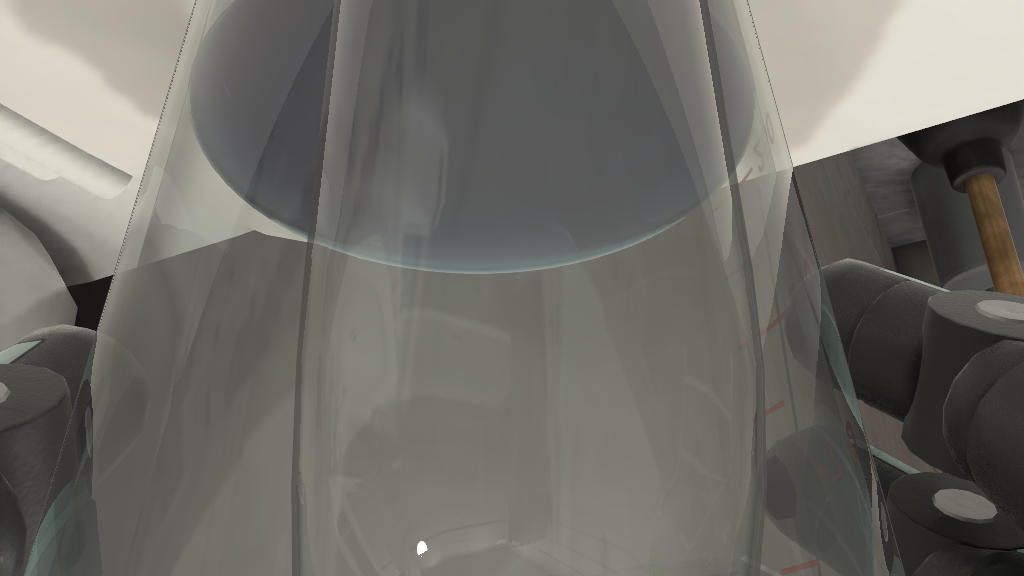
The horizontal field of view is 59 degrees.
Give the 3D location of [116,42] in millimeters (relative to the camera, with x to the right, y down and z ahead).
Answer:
(-85, -53, 195)

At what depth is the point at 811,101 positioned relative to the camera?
0.710 ft

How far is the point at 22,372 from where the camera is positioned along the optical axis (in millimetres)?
126

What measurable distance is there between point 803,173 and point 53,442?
1.804 feet

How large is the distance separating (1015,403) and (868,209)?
929mm

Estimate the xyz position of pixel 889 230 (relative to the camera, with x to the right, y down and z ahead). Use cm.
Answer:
(45.2, -6.9, 108.8)

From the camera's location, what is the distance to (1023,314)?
12.3 cm

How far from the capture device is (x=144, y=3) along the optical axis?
184mm

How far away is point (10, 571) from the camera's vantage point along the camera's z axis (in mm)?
109

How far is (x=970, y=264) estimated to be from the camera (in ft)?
2.907

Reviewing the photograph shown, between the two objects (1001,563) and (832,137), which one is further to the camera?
(832,137)

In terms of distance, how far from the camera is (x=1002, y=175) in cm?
77.9

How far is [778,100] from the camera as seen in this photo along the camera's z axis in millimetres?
215

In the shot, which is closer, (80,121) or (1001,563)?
(1001,563)

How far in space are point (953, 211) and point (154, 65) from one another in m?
0.884

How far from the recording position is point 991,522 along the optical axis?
0.428 ft

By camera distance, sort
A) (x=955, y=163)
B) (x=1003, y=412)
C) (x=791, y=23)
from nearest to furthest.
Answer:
(x=1003, y=412), (x=791, y=23), (x=955, y=163)

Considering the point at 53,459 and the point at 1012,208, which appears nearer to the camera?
the point at 53,459

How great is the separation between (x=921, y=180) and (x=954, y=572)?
92.6 cm

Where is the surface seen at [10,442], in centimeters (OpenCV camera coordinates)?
(-6.1, 1.9, 11.1)

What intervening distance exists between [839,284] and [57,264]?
1.069 feet

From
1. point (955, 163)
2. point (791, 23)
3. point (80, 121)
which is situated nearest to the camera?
point (791, 23)

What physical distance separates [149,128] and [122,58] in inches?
1.05
